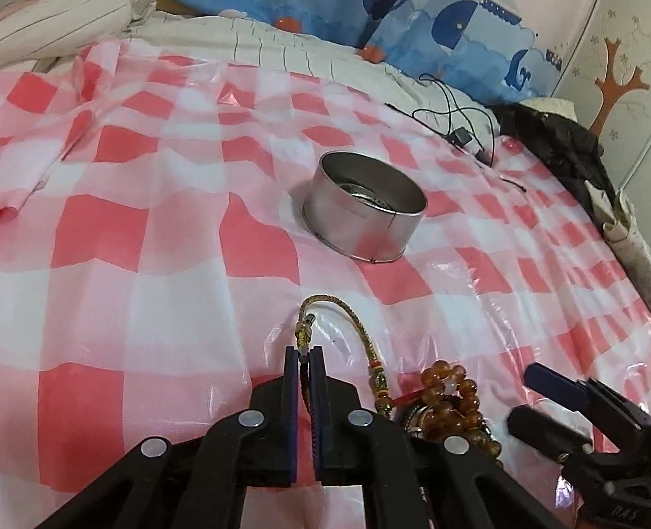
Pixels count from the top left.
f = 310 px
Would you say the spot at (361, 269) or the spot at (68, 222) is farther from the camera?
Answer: the spot at (361, 269)
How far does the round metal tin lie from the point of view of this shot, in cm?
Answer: about 21.6 cm
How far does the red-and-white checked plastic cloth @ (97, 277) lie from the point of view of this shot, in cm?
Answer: about 12.4 cm
